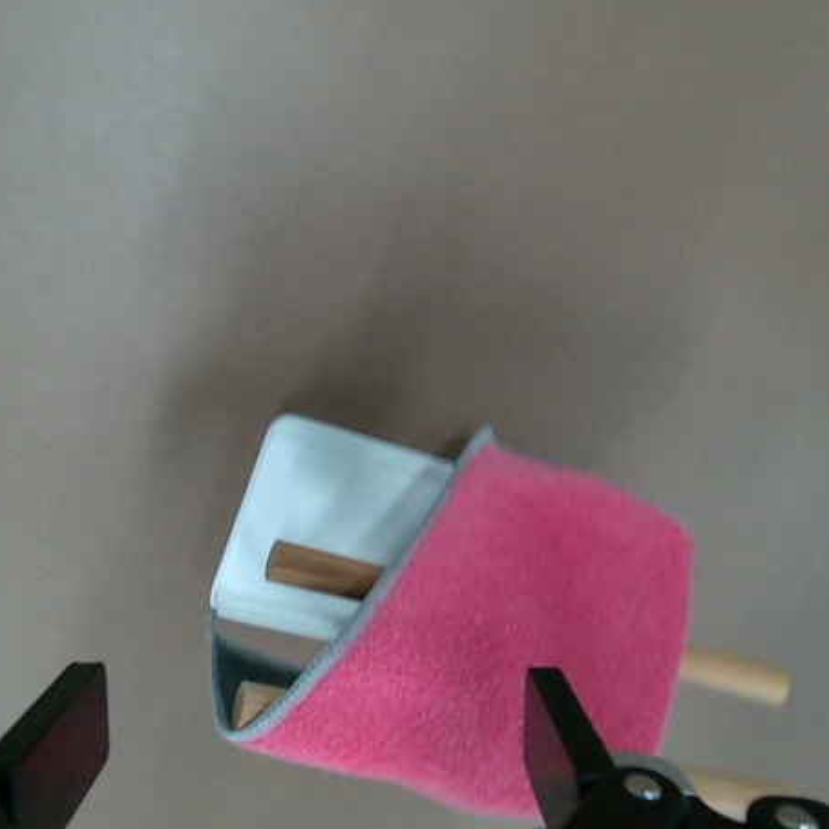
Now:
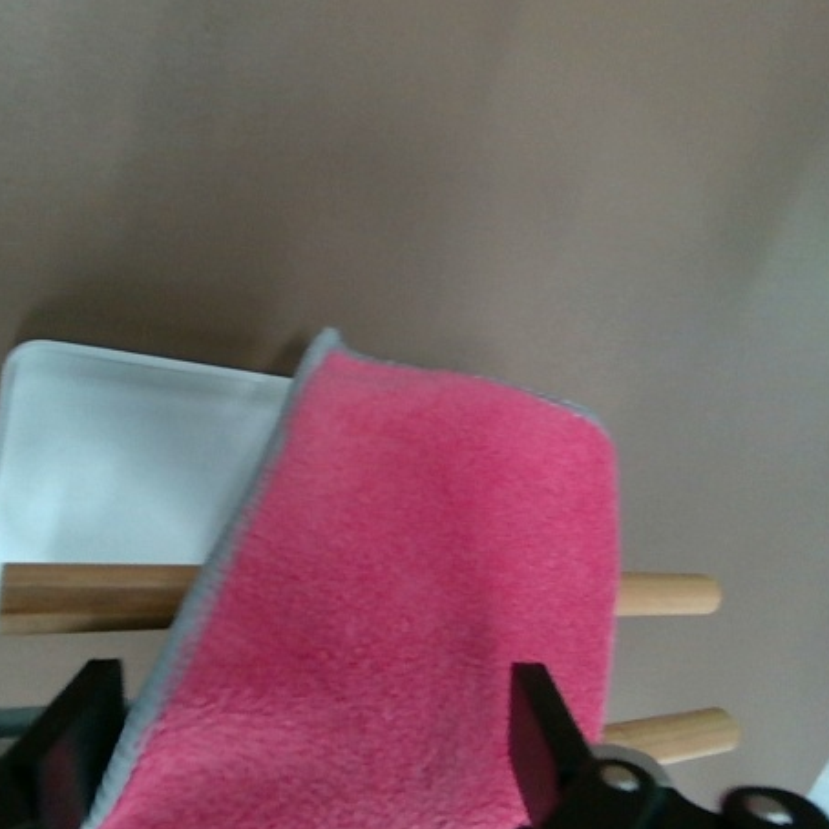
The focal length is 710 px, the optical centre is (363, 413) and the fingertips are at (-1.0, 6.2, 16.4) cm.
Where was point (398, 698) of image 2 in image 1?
[505, 672]
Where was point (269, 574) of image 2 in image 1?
[430, 575]
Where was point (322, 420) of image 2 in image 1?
[475, 486]
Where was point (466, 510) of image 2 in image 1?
[569, 564]
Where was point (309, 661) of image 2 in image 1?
[450, 632]
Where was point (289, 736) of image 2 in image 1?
[433, 678]
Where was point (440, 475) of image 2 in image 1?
[553, 537]
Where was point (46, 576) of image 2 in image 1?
[300, 551]
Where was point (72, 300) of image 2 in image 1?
[316, 390]
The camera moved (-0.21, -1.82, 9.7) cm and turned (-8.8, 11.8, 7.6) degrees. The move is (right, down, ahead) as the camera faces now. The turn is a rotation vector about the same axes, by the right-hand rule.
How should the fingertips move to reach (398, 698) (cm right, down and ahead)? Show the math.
Match in image 1: (505, 672)
Lens distortion: small
Without the rotation = (505, 672) rotated by (8.8, -11.8, -7.6) degrees = (378, 540)
Parallax in y = 540 - 698 = -158 px
Pixels from centre = 540 - 413 = 127 px
Depth = (focal length · move down - pixels from centre · move ahead) / parallax = (710 · (-1.82) - 127 · 9.7) / (-158) = (-1292.2 - 1231.9) / (-158) = -2524.1 / (-158) = 16.0 cm
Right of the camera = (x - centre x) · depth / focal length = (398 - 363) · 16.0 / 710 = 0.8 cm
Down from the camera = (y - centre y) · depth / focal length = (698 - 413) · 16.0 / 710 = 6.4 cm
Offset = (right, down, depth) - fingertips = (0.8, 6.4, 16.0) - (-1.0, 6.2, 16.4) = (1.8, 0.2, -0.4) cm
Between the fingers? yes
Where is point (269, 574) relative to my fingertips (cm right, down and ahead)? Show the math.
Match in image 1: (430, 575)
Lens distortion: small
Without the rotation = (430, 575) rotated by (8.8, -11.8, -7.6) degrees = (297, 463)
Parallax in y = 463 - 574 = -111 px
Pixels from centre = 463 - 413 = 50 px
Depth = (focal length · move down - pixels from centre · move ahead) / parallax = (710 · (-1.82) - 50 · 9.7) / (-111) = (-1292.2 - 485) / (-111) = -1777.2 / (-111) = 16.0 cm
Right of the camera = (x - centre x) · depth / focal length = (269 - 363) · 16.0 / 710 = -2.1 cm
Down from the camera = (y - centre y) · depth / focal length = (574 - 413) · 16.0 / 710 = 3.6 cm
Offset = (right, down, depth) - fingertips = (-2.1, 3.6, 16.0) - (-1.0, 6.2, 16.4) = (-1.1, -2.6, -0.4) cm
Between the fingers? no
